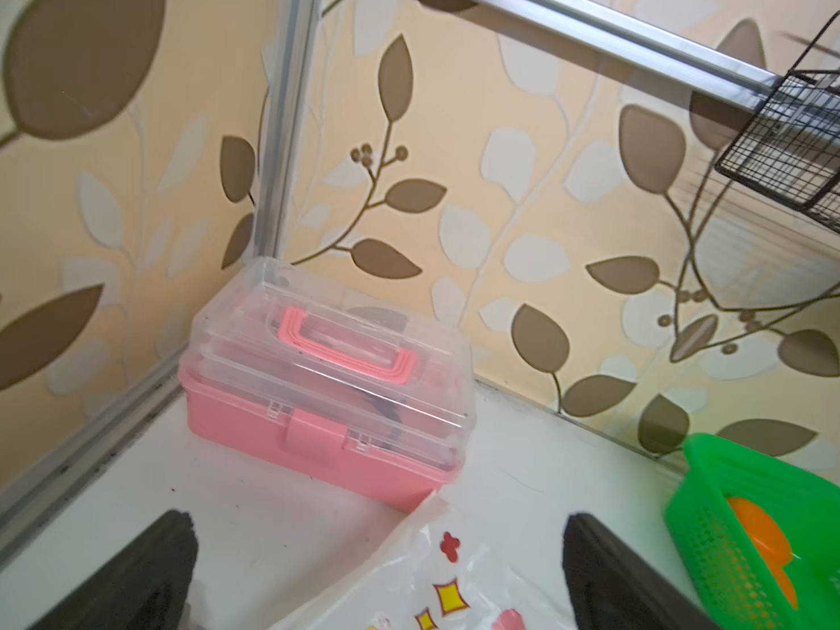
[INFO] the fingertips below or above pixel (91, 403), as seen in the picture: below
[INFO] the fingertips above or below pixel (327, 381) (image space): below
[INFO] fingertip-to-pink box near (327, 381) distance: 0.23m
